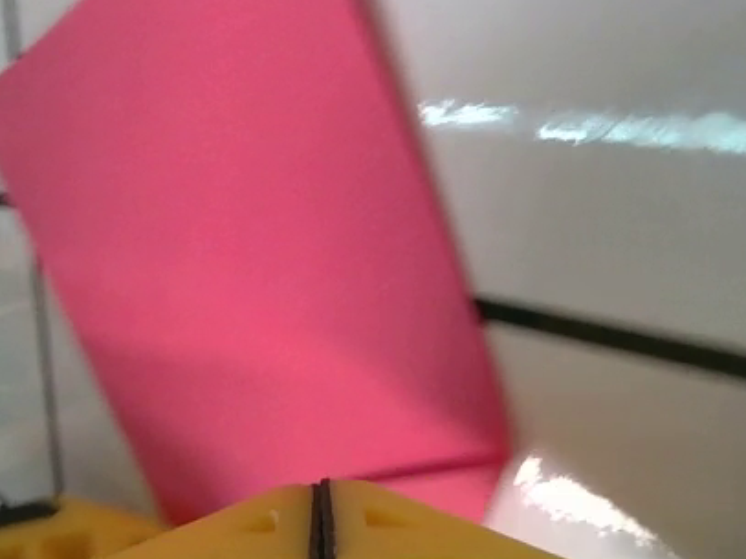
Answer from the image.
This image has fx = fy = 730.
> From the wrist camera view, how far is the pink paper at pixel (x=208, y=158) from the fingertips?
6.5 centimetres
